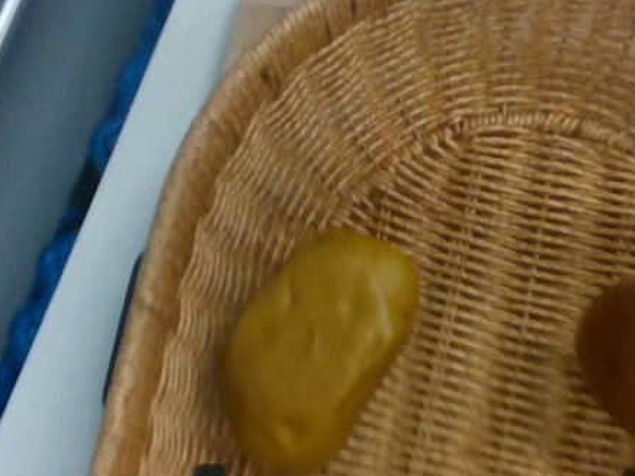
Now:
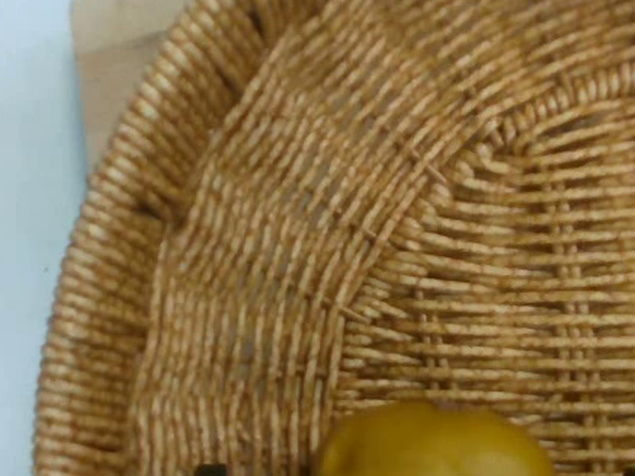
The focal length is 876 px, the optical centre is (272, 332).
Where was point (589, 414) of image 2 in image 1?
[451, 287]
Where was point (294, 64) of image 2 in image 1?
[363, 39]
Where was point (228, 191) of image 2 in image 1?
[305, 93]
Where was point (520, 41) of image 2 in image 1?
[488, 79]
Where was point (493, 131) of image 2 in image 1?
[456, 123]
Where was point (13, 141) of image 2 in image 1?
[180, 42]
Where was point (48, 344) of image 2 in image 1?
[197, 119]
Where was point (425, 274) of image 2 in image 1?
[392, 187]
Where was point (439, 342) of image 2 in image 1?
[386, 225]
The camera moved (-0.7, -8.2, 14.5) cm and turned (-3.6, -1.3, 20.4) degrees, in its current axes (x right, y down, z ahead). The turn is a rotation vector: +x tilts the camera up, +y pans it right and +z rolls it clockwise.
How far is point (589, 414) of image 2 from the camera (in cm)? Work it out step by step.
Match in image 1: (451, 287)
Lens distortion: small
Without the rotation = (451, 287) rotated by (3.6, 1.3, -20.4) degrees = (436, 168)
Shift in y = 168 - 414 = -246 px
Pixels from centre = 168 - 332 = -164 px
Depth = (focal length * move down - pixels from centre * move ahead) / shift = (876 * (-8.2) - (-164) * 14.5) / (-246) = (-7183.2 - (-2378)) / (-246) = -4805.2 / (-246) = 19.5 cm
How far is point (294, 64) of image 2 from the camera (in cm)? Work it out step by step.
Match in image 1: (363, 39)
Lens distortion: small
Without the rotation = (363, 39) rotated by (3.6, 1.3, -20.4) degrees = (265, -40)
Shift in y = -40 - 64 = -104 px
Pixels from centre = -40 - 332 = -372 px
Depth = (focal length * move down - pixels from centre * move ahead) / shift = (876 * (-8.2) - (-372) * 14.5) / (-104) = (-7183.2 - (-5394)) / (-104) = -1789.2 / (-104) = 17.2 cm
